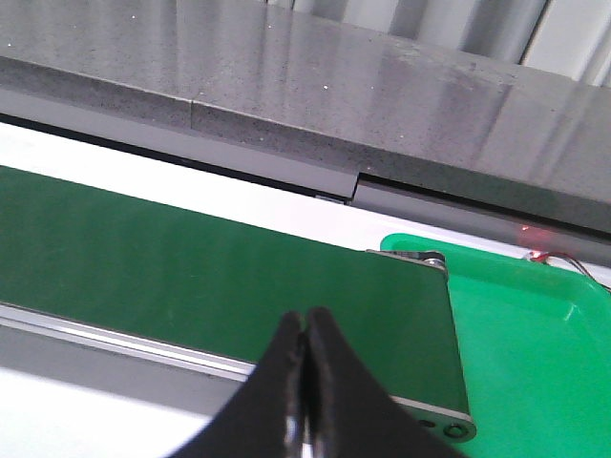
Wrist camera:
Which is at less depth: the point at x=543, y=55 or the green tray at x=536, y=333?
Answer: green tray at x=536, y=333
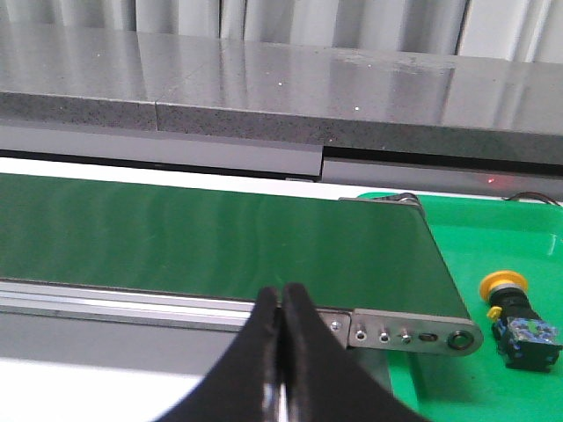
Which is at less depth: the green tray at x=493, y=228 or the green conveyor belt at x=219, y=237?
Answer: green conveyor belt
